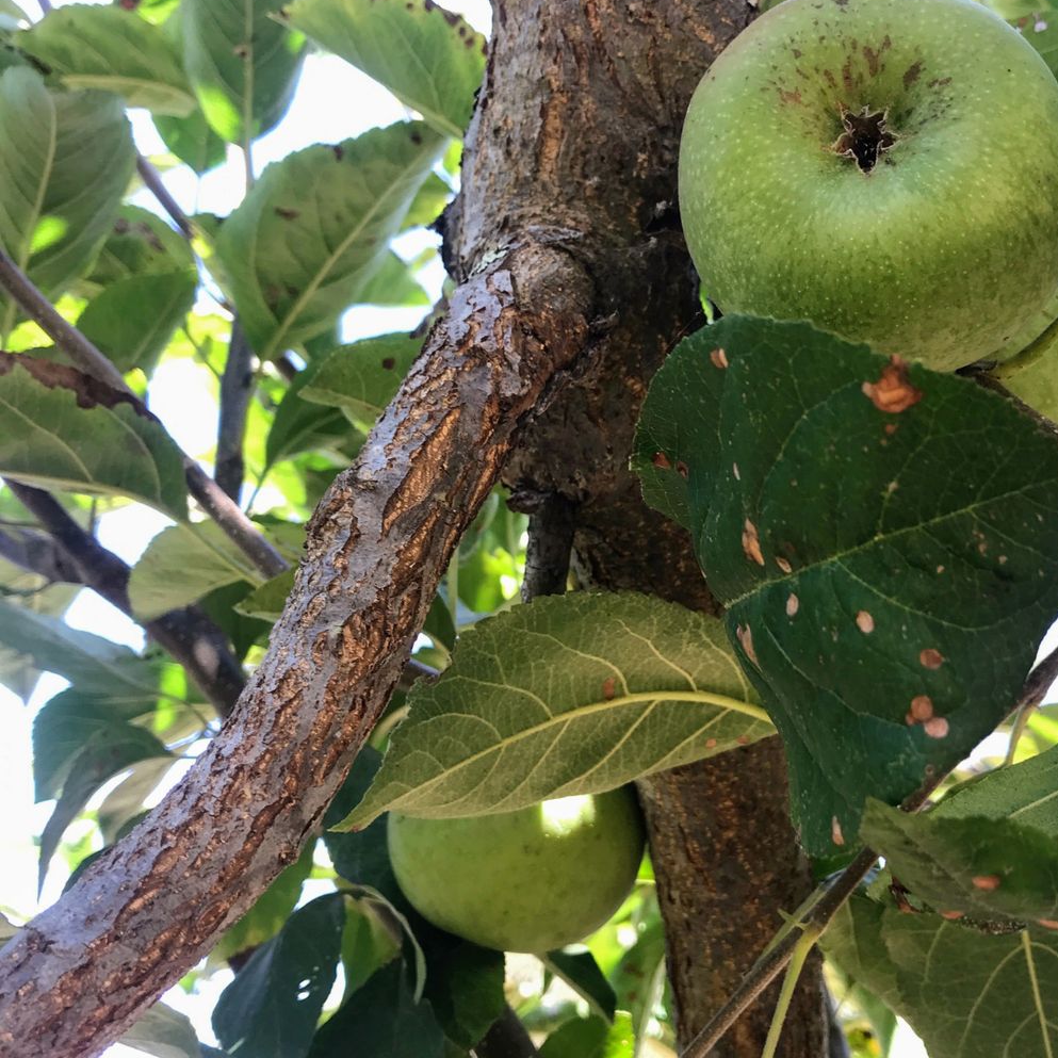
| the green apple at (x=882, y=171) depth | 0.33 m. |
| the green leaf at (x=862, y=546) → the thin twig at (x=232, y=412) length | 0.31 m. |
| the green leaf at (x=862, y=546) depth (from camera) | 0.29 m. |
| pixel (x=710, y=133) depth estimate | 0.34 m. |
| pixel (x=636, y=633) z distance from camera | 0.38 m. |
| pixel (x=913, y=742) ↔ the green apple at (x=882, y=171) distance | 0.10 m. |
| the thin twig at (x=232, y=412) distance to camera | 0.56 m. |
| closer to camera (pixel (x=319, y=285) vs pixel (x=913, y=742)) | Pixel (x=913, y=742). |
